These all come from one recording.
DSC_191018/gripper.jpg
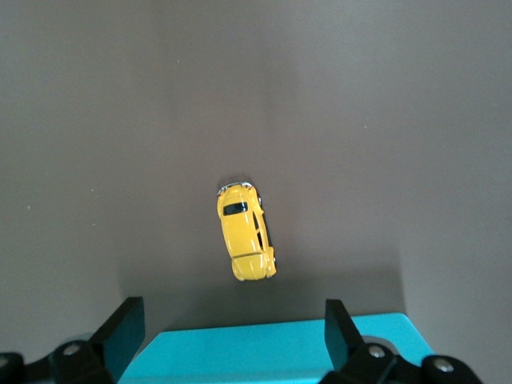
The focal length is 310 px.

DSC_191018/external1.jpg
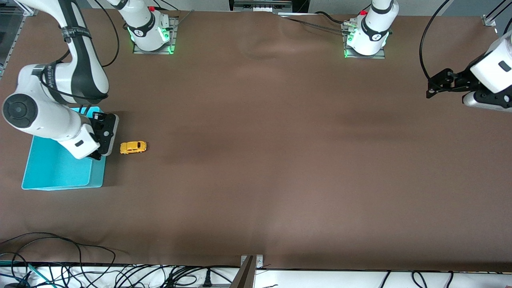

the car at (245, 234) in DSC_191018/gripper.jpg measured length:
10.6 cm.
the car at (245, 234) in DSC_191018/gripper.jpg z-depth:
31.4 cm.
